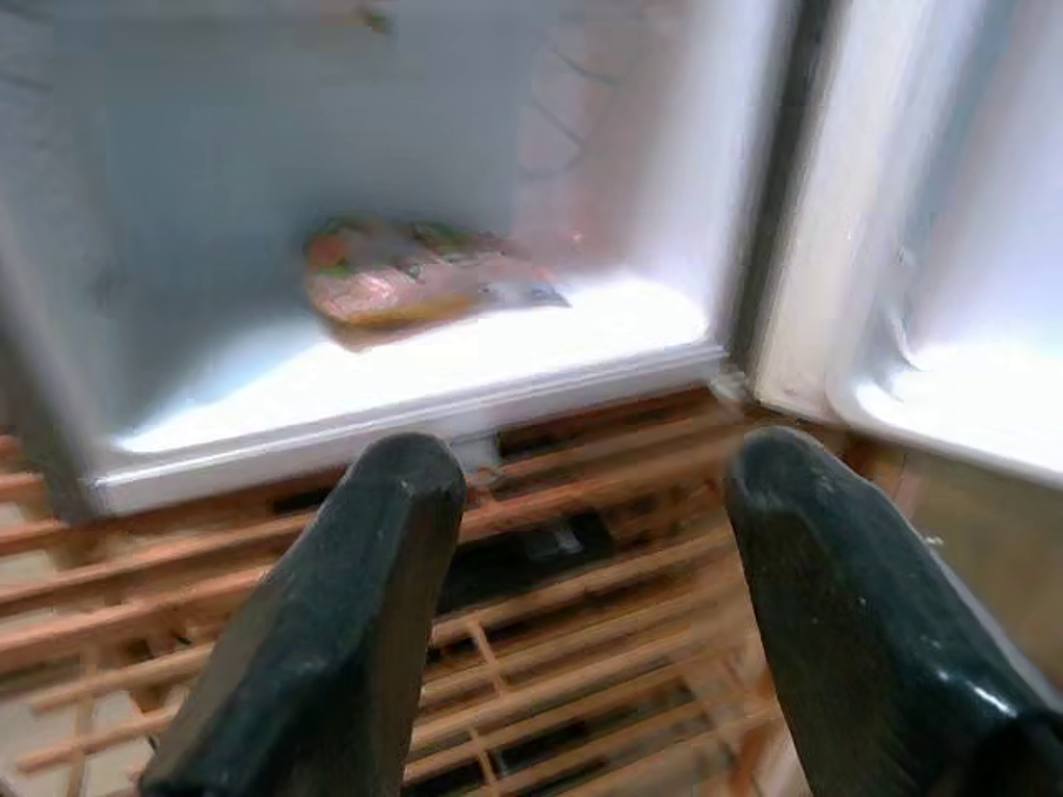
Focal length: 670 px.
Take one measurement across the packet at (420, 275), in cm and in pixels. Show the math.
True span: about 18.0 cm
Edge pixels: (306, 275), (547, 275)
Span in the image = 547 - 306 = 241 px
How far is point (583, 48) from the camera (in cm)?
50.0
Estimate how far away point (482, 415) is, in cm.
40.2
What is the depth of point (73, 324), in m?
0.299
